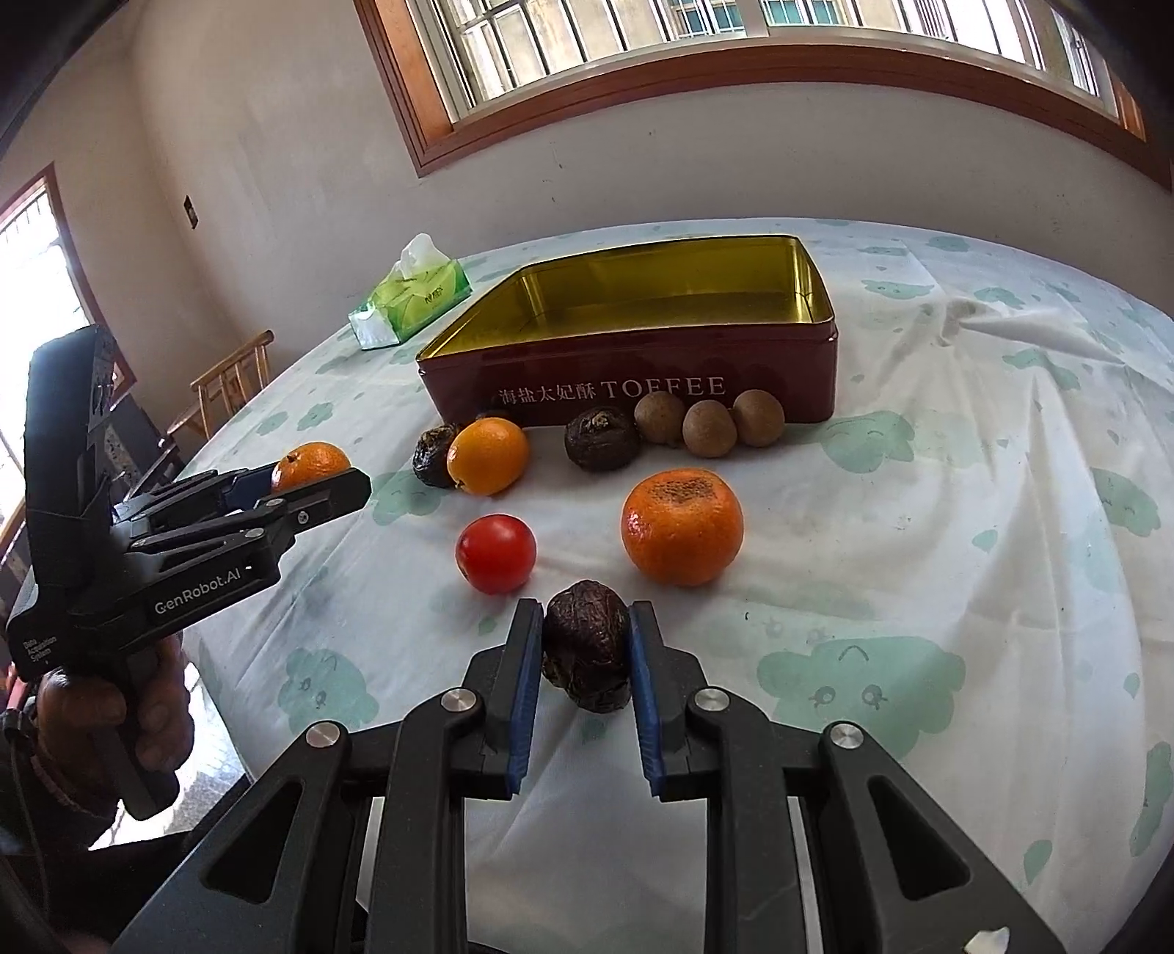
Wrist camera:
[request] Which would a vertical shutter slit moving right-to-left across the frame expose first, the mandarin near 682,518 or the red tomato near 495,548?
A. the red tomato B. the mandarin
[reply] B. the mandarin
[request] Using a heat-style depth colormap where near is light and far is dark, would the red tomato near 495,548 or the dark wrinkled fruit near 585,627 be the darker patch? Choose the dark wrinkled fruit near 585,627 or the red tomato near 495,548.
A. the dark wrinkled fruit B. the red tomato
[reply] B. the red tomato
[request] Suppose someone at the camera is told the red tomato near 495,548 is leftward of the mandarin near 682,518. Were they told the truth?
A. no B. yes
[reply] B. yes
